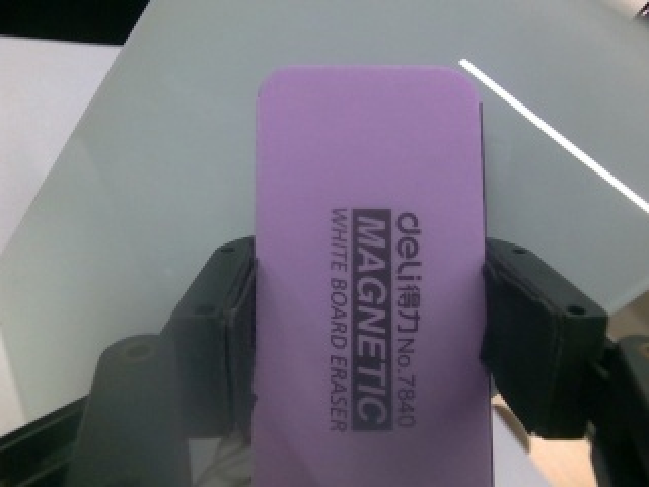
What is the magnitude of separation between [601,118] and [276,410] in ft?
0.32

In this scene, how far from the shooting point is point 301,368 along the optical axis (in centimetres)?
8.0

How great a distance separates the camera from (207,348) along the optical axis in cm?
6.8

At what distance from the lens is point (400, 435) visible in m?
0.08

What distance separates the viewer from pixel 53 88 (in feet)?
1.38

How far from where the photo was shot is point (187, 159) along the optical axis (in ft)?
0.59

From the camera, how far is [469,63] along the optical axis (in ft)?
0.40

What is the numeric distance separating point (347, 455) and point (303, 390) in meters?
0.01

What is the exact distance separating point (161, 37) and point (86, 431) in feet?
0.63

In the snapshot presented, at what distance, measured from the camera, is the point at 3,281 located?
263mm

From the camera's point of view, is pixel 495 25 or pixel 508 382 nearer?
pixel 508 382

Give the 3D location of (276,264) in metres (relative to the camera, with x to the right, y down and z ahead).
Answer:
(-0.009, 0.004, 0.082)

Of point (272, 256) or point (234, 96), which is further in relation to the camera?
point (234, 96)

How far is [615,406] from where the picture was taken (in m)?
0.06

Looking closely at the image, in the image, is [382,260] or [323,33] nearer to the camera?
[382,260]

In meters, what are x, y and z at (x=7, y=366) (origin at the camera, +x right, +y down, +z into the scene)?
(-0.180, 0.070, 0.250)

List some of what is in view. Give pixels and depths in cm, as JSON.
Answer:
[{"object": "eraser", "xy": [370, 295], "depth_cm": 8.1}, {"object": "board", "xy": [161, 153], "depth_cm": 18.9}]

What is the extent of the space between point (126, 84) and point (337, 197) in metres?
0.17
